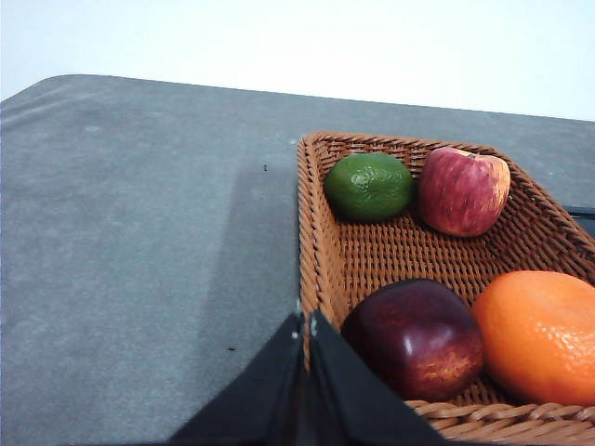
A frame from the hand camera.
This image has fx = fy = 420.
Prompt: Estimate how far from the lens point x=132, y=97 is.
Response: 0.616 meters

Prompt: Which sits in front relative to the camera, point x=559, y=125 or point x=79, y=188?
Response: Point x=79, y=188

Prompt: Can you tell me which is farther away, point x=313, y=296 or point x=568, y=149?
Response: Point x=568, y=149

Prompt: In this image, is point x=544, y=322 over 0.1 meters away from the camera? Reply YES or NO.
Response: YES

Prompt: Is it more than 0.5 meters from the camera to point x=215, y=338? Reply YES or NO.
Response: NO

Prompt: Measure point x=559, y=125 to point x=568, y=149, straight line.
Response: 0.117 meters

